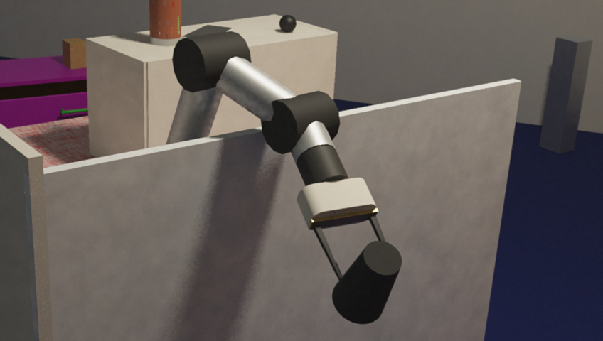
which one is more distant the ball at [287, 23] or the cup at [367, 283]
A. the ball
B. the cup
A
Please give distance of the cup at [367, 283] from the ball at [287, 23].
A. 0.52 meters
B. 1.00 meters
B
Camera distance of the point at [123, 28]?
A. 5.35 meters
B. 11.20 meters
A
Of the two, the point at [508, 222] and the point at [291, 122], which is closest to the camera?
A. the point at [508, 222]
B. the point at [291, 122]
B
Find the distance between the point at [156, 271] and the camera.
A. 1.38 meters
B. 2.29 meters
C. 3.81 meters
D. 6.33 meters
A
Distance of the point at [360, 320] from the lens?
A. 0.82 meters
B. 1.25 meters
B
